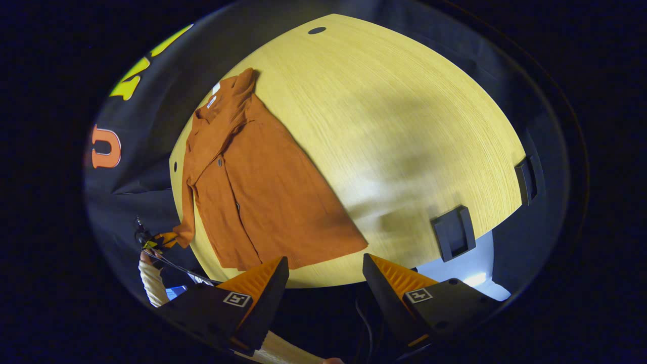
If I'm looking through this camera, how far away is point (194, 194)? A rough figure will do.
It's about 43 cm away.
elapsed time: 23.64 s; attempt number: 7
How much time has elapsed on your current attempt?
23.64 seconds
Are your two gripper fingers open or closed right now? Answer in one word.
Open
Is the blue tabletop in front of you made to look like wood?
The tabletop does have a wood-like look, but it is pale yellow, not blue.
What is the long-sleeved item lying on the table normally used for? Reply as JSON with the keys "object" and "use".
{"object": "shirt", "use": "wearing on the upper body"}
Depth of the shirt @ (252, 197) from the viewer? A rough figure will do.
That's 31 cm.
Say how far point (402, 257) is from the shirt @ (252, 197). A rough figure will do.
It's about 30 cm.
